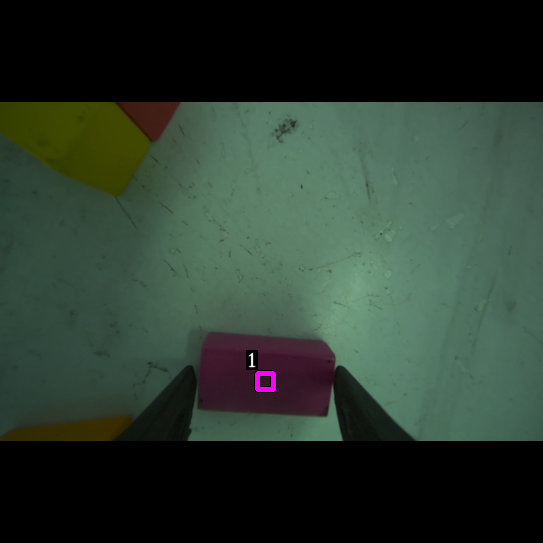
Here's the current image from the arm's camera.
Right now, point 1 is 0.3 inches from the gripper tips.
